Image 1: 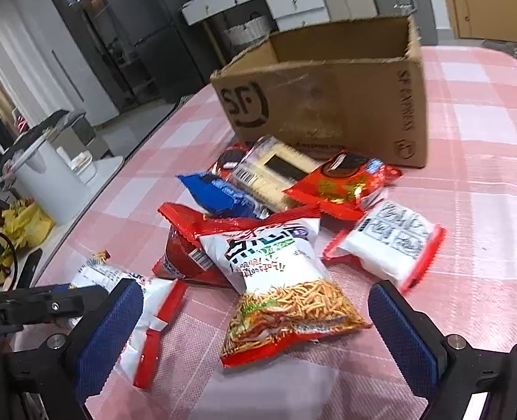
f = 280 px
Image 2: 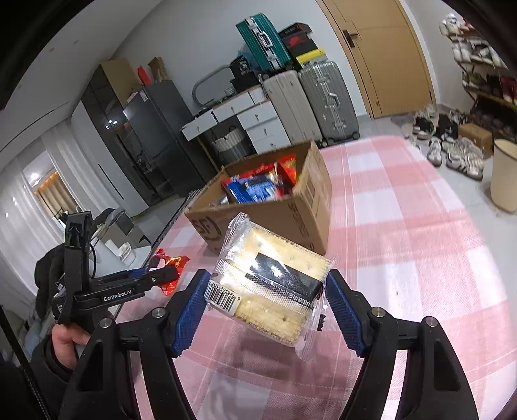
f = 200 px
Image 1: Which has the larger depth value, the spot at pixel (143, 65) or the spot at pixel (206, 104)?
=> the spot at pixel (143, 65)
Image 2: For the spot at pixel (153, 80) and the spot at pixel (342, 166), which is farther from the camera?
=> the spot at pixel (153, 80)
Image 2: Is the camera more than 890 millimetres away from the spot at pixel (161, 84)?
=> yes
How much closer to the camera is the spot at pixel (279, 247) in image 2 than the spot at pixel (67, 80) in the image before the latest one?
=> 2657 millimetres
